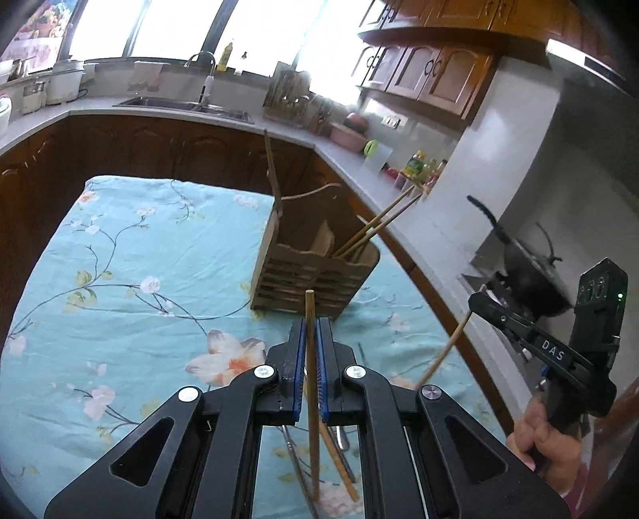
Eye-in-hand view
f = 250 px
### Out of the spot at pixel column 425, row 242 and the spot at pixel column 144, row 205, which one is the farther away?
spot at pixel column 425, row 242

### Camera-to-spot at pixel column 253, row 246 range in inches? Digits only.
17.4

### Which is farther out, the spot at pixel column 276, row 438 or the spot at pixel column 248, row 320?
spot at pixel column 248, row 320

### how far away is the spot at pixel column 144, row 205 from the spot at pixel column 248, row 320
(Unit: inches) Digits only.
12.7

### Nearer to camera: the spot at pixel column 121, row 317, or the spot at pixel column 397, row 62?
spot at pixel column 121, row 317

